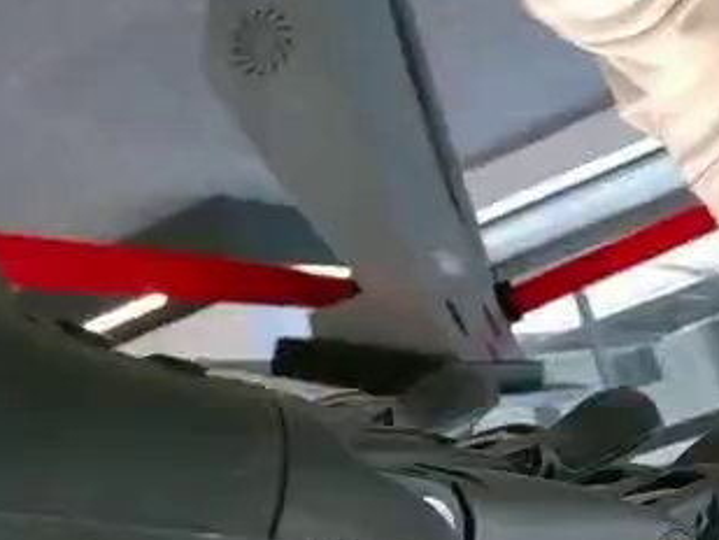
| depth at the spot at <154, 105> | 2768 mm. |
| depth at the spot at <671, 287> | 3425 mm. |
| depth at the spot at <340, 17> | 1343 mm. |
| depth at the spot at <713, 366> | 3316 mm. |
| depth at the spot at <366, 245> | 1242 mm. |
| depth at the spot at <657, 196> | 3901 mm. |
